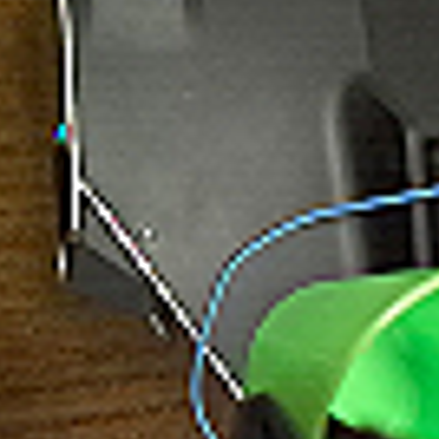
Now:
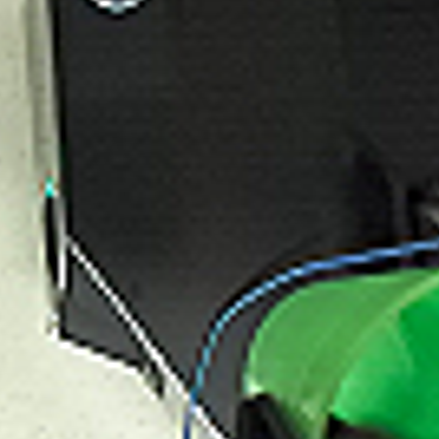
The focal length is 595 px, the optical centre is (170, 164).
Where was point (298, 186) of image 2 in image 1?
[310, 133]
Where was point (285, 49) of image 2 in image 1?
out of view
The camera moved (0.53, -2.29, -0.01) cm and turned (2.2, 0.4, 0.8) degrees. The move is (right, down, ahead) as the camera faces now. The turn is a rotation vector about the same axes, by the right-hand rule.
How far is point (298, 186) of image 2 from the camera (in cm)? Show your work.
In image 1: (310, 133)
Lens distortion: small
Without the rotation = (310, 133) rotated by (-2.2, -0.4, -0.8) degrees = (305, 154)
Parallax in y = 154 - 186 = -32 px
Pixels from centre = 154 - 164 = -10 px
Depth = (focal length * move down - pixels from centre * move ahead) / parallax = (595 * (-2.29) - (-10) * (-0.01)) / (-32) = (-1362.55 - 0.1) / (-32) = -1362.65 / (-32) = 42.6 cm
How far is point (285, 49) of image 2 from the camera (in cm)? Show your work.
In image 1: out of view, so can't triangulate
Depth ≈ 45.4 cm
